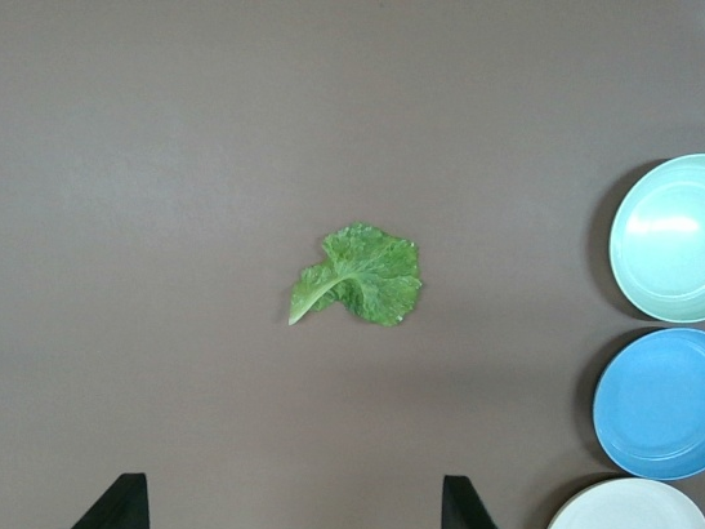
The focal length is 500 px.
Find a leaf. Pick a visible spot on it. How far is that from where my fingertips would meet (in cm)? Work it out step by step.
Where the fingertips would meet: pixel (295, 504), depth ≈ 16.4 cm
Leaf: pixel (369, 271), depth ≈ 60.5 cm
Forward = object depth − fingertip depth = 60.5 − 16.4 = 44.1 cm
Right of the fingertips ≈ 6.2 cm
Down from the fingertips ≈ -11.5 cm
Total distance = √(forward² + right² + down²) = √(44.1² + 6.2² + (-11.5)²) = 46.0 cm
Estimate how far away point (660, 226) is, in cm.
59.9
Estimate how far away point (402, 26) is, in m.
0.571
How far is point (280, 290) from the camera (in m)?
0.618
